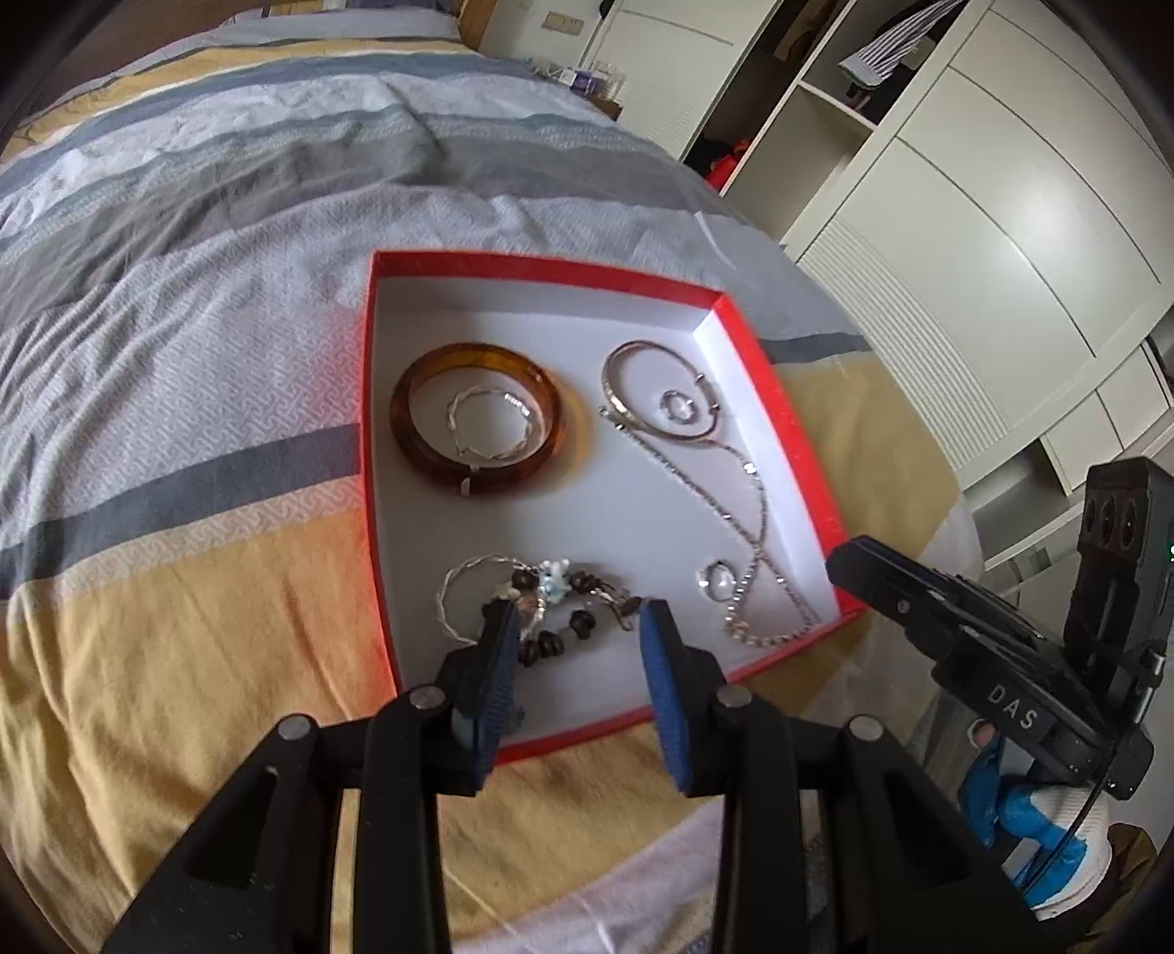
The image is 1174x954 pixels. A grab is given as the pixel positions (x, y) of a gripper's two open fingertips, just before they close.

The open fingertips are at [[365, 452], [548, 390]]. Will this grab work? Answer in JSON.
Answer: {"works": false, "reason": "blocked"}

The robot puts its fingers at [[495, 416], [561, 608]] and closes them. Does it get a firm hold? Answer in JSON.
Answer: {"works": false, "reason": "blocked"}

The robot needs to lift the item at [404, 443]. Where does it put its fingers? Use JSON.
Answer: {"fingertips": [[452, 341], [526, 503]]}

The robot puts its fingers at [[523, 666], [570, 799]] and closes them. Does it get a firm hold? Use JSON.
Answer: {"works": true}

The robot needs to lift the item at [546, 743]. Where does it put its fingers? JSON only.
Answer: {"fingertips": [[545, 694], [566, 770]]}

